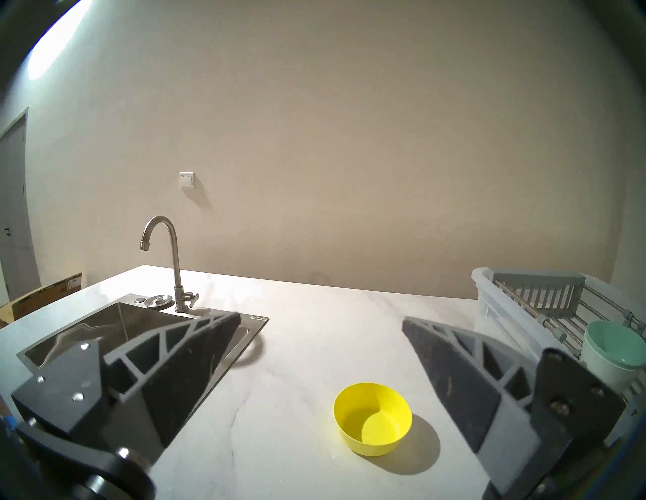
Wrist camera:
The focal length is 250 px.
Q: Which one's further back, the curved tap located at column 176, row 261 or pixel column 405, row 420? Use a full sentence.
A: Out of the curved tap located at column 176, row 261 and pixel column 405, row 420, the one further from the camera is the curved tap located at column 176, row 261.
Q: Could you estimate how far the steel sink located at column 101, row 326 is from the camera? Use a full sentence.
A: The camera sees the steel sink located at column 101, row 326 at a depth of 586 millimeters.
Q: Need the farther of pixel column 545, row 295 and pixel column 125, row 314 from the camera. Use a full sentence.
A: Of pixel column 545, row 295 and pixel column 125, row 314, the more distant from the viewpoint is pixel column 125, row 314.
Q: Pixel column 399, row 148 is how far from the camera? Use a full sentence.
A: Relative to the camera, pixel column 399, row 148 sits at a depth of 997 millimeters.
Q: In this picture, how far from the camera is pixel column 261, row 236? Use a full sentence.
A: The depth of pixel column 261, row 236 is 1190 millimeters.
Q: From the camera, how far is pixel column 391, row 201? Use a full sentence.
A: From the lens, pixel column 391, row 201 is about 1056 millimeters away.
